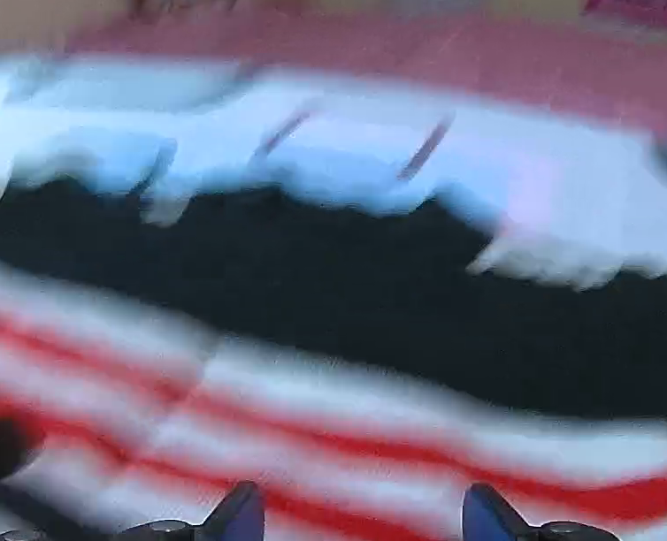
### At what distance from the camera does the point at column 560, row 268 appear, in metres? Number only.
0.331

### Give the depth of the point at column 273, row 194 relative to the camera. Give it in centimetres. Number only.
39.8

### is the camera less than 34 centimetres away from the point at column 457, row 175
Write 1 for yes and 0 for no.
0

